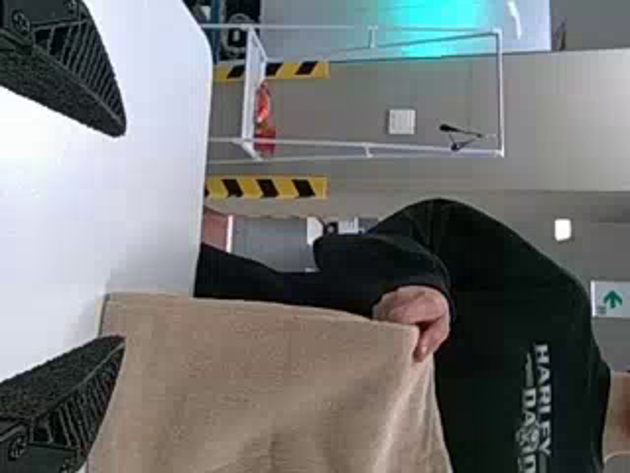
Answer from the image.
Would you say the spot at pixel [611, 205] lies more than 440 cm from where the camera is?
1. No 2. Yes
1.
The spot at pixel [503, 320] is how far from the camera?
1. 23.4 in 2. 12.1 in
1.
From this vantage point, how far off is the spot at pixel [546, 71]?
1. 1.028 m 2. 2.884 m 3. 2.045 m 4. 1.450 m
3.
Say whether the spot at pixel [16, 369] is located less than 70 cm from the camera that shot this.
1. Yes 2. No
1.
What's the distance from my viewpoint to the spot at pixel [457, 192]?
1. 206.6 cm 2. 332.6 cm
1.
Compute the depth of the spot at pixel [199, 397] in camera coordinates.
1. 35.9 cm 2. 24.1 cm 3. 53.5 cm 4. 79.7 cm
1.
